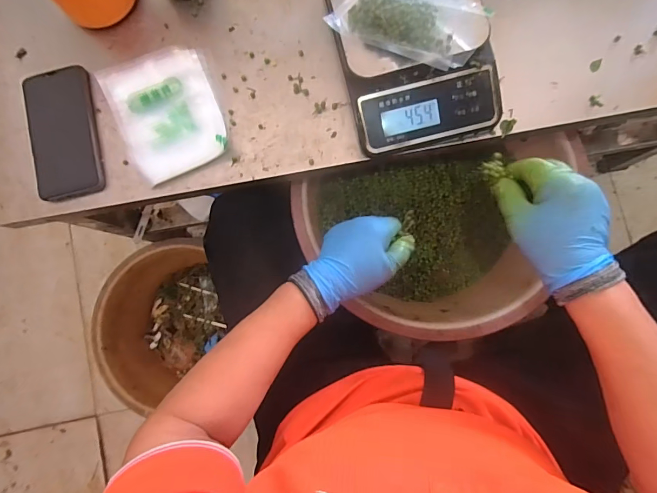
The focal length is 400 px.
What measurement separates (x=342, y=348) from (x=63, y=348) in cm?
78.4

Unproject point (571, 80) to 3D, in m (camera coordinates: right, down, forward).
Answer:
(0.265, -0.181, 0.434)

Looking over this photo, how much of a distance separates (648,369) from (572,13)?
1.277 feet

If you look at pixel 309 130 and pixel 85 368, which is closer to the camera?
pixel 309 130

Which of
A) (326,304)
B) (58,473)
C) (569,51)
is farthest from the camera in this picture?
(58,473)

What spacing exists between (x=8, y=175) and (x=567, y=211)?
59.1cm

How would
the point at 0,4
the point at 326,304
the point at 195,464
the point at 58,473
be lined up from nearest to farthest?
1. the point at 195,464
2. the point at 326,304
3. the point at 0,4
4. the point at 58,473

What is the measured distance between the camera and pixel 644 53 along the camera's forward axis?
43.0 cm

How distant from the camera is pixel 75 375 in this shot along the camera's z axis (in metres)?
0.95

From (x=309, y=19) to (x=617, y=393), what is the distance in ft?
1.59

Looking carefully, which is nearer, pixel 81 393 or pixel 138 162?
pixel 138 162

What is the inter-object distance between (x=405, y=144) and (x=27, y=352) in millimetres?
1030

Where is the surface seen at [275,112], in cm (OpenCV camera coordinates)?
(-6.1, -15.4, 45.8)

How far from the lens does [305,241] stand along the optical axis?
518 millimetres

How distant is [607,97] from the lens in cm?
42.7

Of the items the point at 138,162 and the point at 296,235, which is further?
the point at 296,235

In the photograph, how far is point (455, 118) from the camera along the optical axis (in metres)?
0.42

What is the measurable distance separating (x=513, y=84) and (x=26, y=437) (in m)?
1.23

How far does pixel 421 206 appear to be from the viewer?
573mm

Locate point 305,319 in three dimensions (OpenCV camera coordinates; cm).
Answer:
(-2.3, 7.4, 40.0)

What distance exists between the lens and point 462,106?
417mm

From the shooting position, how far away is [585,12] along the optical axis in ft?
1.47

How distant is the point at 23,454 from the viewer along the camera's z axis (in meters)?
0.94
